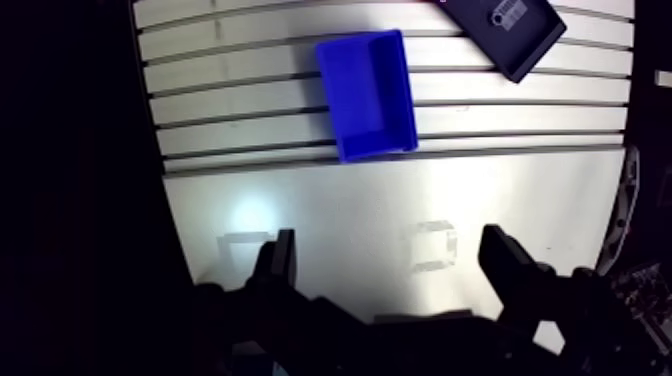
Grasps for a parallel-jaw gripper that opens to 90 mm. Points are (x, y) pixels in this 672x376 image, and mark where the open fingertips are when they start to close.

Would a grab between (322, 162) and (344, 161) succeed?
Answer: No

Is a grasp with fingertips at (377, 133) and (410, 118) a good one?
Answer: No

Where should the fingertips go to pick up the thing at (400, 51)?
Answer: [[386, 83], [416, 78]]

